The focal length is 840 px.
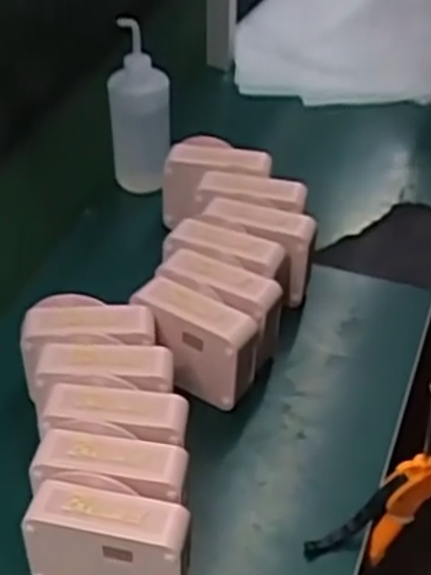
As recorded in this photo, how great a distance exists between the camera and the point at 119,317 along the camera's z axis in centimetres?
78.7

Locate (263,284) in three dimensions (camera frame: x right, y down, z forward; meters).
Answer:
(0.047, -0.002, 0.830)

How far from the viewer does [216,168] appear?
0.969 m

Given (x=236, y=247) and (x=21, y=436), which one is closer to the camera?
(x=21, y=436)

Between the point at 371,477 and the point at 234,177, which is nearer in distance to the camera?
the point at 371,477

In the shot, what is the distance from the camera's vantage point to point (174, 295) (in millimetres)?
807

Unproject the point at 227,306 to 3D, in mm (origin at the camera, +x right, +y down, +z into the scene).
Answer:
(12, 19, 808)

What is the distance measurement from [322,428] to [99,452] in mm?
242

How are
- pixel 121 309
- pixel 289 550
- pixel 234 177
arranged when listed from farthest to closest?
pixel 234 177 > pixel 121 309 > pixel 289 550

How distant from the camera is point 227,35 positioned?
1.387 m

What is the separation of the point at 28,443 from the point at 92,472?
0.280 feet

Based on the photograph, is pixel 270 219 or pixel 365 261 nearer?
pixel 270 219

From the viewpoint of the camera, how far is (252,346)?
0.793 m

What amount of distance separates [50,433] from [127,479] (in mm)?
83

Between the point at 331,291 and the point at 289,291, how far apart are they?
74mm

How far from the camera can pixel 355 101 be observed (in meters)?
1.291

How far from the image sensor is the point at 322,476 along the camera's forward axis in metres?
0.761

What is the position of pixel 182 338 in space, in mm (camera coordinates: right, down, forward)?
(-32, 49, 804)

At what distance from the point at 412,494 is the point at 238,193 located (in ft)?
1.287

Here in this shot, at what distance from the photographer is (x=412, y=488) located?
2.281 feet

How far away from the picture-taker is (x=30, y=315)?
0.798 meters

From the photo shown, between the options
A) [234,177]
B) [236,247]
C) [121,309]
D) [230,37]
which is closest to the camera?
[121,309]

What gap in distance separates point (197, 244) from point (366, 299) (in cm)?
21.9
